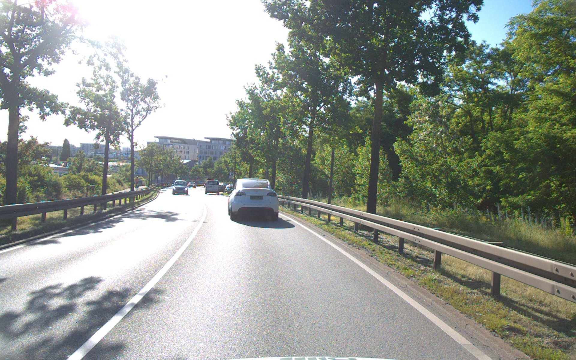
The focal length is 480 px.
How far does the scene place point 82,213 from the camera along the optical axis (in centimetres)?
1860

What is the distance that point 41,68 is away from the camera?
1378 cm

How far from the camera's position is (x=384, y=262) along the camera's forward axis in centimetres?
895

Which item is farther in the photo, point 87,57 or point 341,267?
point 87,57

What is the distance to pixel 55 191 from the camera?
26692 millimetres

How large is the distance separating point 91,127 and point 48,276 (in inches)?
703

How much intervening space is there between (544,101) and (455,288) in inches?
735

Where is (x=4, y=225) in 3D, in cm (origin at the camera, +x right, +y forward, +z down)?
(-791, 1329, 126)

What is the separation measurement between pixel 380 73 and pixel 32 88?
981 cm

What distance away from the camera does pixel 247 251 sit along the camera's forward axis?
10.4 metres

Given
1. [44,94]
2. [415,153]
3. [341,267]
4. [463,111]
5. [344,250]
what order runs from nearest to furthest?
[341,267], [344,250], [44,94], [415,153], [463,111]

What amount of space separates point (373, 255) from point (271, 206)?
8.91 meters

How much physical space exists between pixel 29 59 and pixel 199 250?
7773mm

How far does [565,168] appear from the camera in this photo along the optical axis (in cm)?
1896

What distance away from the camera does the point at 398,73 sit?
14.0 meters

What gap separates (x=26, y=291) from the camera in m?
6.65

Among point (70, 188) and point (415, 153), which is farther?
point (70, 188)

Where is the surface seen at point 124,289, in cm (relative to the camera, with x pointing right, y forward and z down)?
(-237, 685, 152)

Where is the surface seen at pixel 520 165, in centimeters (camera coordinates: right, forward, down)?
(954, 2027, -47)

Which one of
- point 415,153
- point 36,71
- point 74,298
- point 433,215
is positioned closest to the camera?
point 74,298

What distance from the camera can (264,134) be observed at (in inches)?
1589

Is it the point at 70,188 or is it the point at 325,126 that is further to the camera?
the point at 70,188

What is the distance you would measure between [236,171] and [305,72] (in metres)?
50.9
